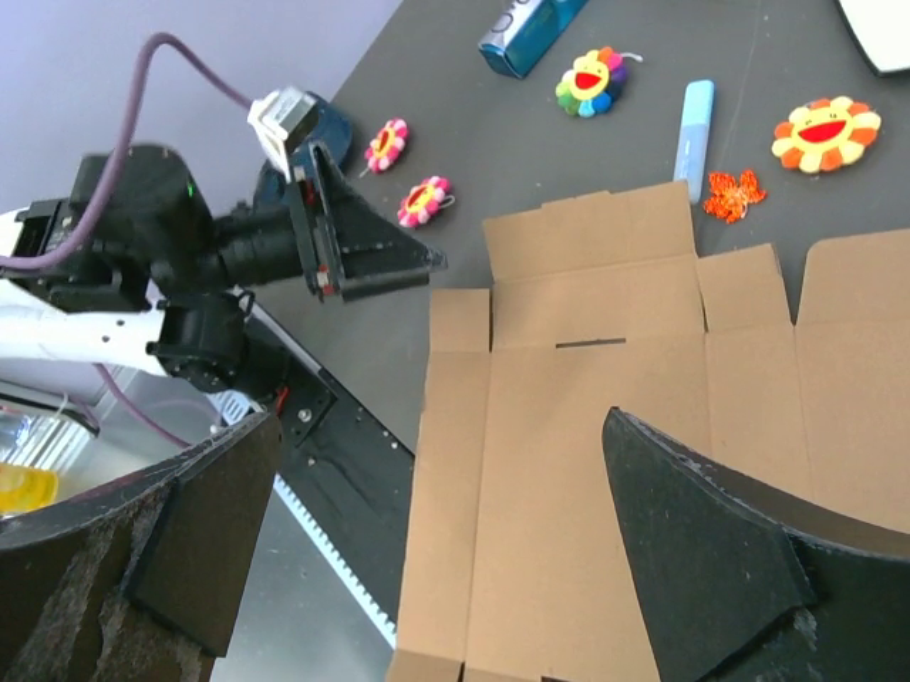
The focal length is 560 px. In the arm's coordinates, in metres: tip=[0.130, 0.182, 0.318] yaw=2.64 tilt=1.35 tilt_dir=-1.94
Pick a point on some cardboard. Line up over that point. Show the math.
Cardboard: pixel (605, 313)
Spot straight below the gripper: (657, 535)
Error right in the image ≈ -0.016 m
Error up in the image ≈ 0.179 m
Image right, in the arm's axes = (cos(yaw), sin(yaw)) = (cos(2.64), sin(2.64)) = (-0.877, 0.481)
Image up, in the arm's axes = (-sin(yaw), cos(yaw)) = (-0.481, -0.877)
Move = error right × image right + error up × image up = -0.016 × (-0.877, 0.481) + 0.179 × (-0.481, -0.877) = (-0.072, -0.165) m
New position = tip + move = (0.130, 0.182) + (-0.072, -0.165) = (0.058, 0.017) m
Distance to move = √((-0.072)² + (-0.165)²) = 0.180 m
Lined up before the move (within 0.02 m)? 0.180 ≥ 0.02, so no
